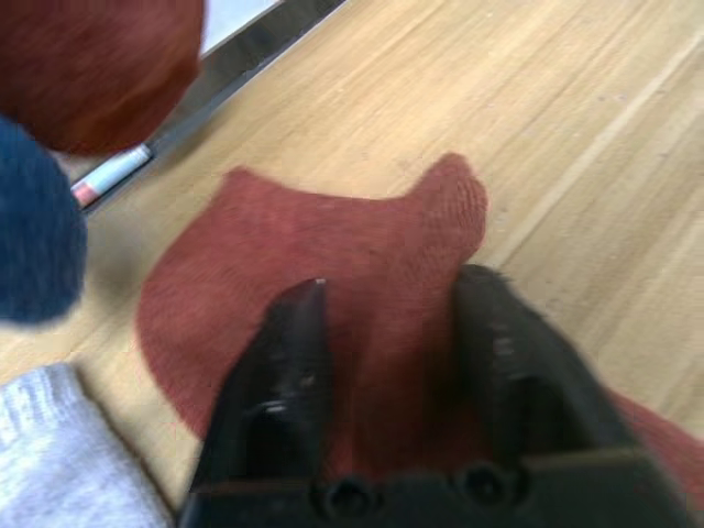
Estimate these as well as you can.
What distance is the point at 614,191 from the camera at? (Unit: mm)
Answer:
The depth is 128 millimetres.
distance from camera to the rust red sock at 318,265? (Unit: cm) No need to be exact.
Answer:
Its depth is about 12 centimetres.
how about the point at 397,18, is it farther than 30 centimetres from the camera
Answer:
no
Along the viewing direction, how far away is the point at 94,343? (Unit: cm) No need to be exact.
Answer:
Around 13 centimetres.
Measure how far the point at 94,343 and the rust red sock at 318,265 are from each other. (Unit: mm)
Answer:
Roughly 77 millimetres in a straight line.
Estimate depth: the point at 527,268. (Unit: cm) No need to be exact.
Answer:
I'd estimate 12 centimetres.
